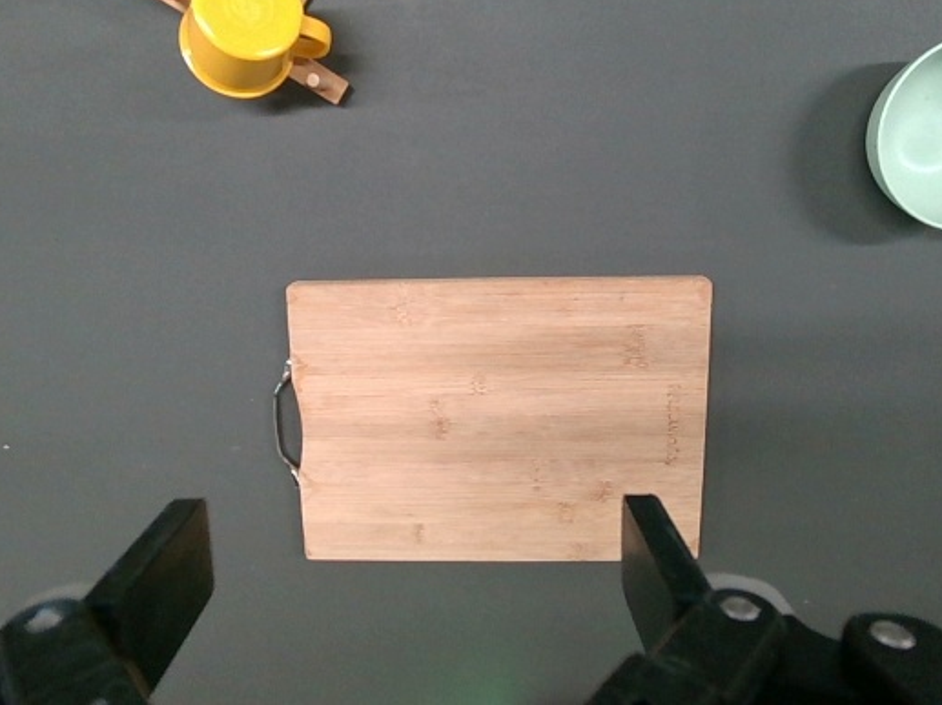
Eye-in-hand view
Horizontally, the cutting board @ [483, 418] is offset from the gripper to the right.
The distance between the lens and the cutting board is 570 mm.
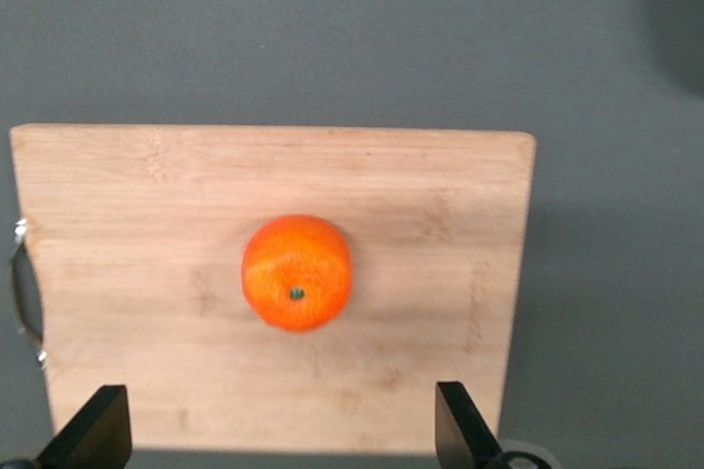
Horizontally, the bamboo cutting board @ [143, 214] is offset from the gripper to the left.
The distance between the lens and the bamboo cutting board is 343 mm.
